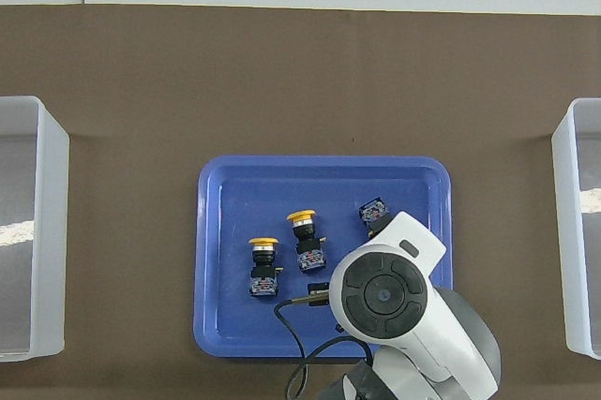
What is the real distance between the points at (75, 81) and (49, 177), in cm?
18.3
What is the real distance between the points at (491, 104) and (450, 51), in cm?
9.9
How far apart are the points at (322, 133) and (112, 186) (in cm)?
29.9
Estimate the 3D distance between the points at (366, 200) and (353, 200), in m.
0.020
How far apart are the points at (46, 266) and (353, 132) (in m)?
0.438
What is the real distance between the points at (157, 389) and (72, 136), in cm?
36.8
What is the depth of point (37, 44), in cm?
92.4
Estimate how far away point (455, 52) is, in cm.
92.8
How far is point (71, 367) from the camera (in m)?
0.851
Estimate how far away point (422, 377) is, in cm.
54.5
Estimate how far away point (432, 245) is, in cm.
66.5
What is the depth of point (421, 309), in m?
0.512
